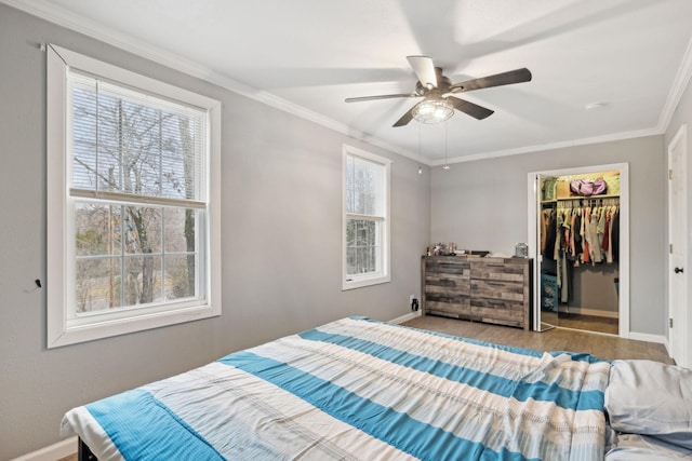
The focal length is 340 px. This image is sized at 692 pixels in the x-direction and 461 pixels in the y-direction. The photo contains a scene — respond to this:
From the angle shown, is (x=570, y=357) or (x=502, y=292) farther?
(x=502, y=292)

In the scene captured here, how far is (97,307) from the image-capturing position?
7.04 ft

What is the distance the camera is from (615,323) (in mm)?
4914

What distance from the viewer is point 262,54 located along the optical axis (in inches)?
94.5

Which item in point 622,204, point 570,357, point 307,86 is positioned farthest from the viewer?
point 622,204

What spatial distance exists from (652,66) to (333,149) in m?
2.74

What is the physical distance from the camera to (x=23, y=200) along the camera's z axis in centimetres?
183

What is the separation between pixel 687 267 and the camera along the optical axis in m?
2.71

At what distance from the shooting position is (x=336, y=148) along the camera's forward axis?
384 centimetres

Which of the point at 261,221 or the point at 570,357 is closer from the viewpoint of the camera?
the point at 570,357

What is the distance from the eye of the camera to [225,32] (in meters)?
2.15

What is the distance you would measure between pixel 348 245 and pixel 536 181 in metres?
2.77

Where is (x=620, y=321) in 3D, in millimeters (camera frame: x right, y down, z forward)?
(3383, 1121, 4211)

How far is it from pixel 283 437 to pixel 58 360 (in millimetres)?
1627

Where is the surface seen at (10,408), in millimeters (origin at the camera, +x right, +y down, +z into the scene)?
(-1750, 930, 1778)

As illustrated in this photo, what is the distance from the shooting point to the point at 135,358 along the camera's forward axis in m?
2.21

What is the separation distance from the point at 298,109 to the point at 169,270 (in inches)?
74.6

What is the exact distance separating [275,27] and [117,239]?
1.68m

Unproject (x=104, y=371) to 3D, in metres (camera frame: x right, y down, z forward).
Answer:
(-1.48, 0.87, 2.09)

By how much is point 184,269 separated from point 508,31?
2730mm

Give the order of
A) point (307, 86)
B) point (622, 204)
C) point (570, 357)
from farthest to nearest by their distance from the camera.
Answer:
point (622, 204) > point (307, 86) > point (570, 357)

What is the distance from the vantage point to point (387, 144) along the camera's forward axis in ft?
15.0
